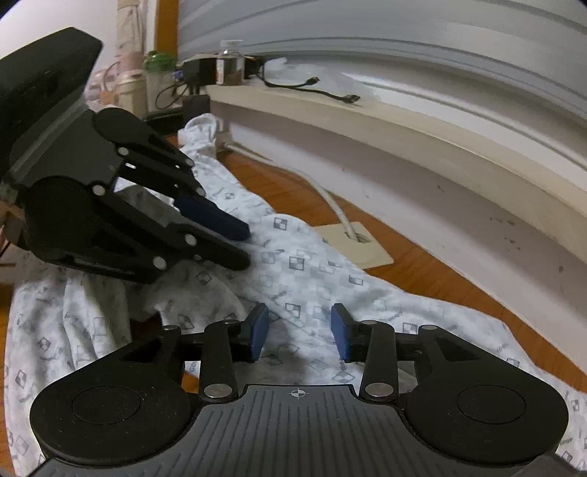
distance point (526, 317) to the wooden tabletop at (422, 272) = 4 in
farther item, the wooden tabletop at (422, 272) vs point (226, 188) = Point (226, 188)
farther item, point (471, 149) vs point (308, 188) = Point (308, 188)
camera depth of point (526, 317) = 7 in
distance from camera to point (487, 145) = 7 in
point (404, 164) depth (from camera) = 10 in
